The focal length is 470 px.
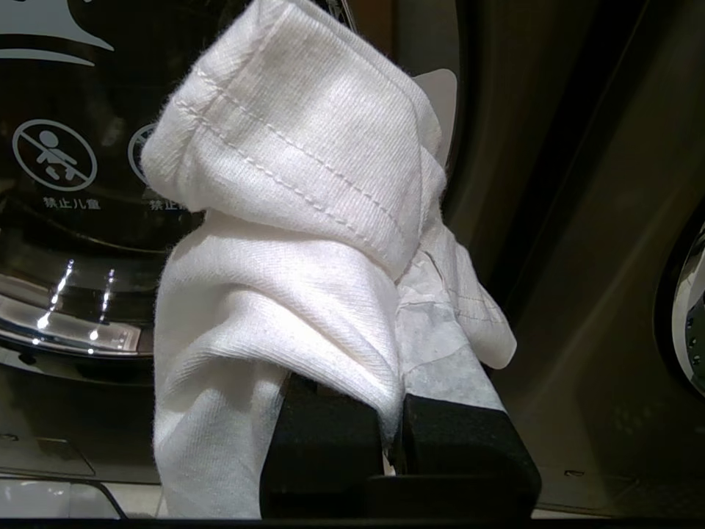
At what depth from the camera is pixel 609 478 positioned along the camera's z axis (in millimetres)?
615

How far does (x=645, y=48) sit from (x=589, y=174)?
0.283 feet

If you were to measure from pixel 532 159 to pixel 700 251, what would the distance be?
136 mm

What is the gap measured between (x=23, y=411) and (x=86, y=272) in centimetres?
26.1

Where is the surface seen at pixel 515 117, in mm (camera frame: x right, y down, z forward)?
(103, -94, 309)

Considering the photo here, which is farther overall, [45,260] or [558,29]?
[45,260]

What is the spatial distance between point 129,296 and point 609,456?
562mm

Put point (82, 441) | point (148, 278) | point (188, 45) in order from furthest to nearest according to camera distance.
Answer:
point (82, 441) → point (148, 278) → point (188, 45)

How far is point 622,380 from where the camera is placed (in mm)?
471

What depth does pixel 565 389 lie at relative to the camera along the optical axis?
49.1cm

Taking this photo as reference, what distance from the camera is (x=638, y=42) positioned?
284 mm

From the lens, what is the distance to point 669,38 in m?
0.275

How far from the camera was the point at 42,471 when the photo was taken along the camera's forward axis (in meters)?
0.645

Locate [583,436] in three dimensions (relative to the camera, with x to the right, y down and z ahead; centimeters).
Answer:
(25.9, 19.3, 54.8)

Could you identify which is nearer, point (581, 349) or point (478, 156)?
point (478, 156)

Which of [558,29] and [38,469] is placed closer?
[558,29]

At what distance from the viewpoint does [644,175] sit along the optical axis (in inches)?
12.84

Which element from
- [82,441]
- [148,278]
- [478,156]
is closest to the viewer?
[478,156]

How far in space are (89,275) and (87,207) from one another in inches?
3.03

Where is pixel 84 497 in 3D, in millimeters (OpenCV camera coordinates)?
(-386, 335, 663)

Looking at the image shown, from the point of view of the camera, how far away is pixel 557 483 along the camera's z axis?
2.086 ft

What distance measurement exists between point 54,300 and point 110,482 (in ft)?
1.326

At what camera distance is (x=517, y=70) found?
286 mm
